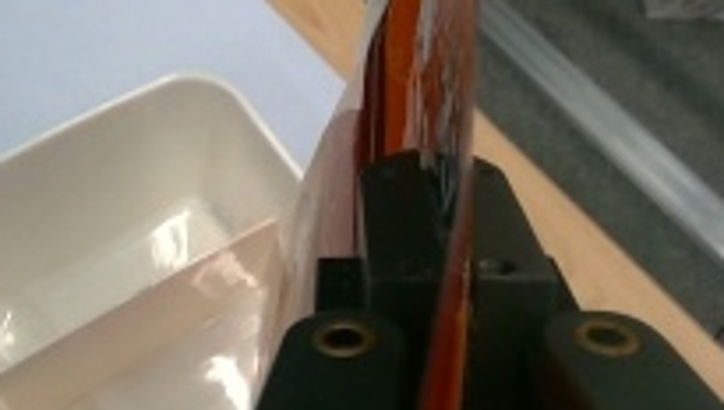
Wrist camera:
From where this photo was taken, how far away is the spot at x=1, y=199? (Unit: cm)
29.7 cm

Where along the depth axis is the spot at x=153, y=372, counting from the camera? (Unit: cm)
34.2 cm

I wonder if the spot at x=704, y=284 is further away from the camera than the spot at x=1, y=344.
Yes

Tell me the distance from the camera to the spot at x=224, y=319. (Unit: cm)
35.7 cm

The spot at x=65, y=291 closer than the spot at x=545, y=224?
Yes

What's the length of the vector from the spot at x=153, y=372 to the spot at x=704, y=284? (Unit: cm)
103.0 cm

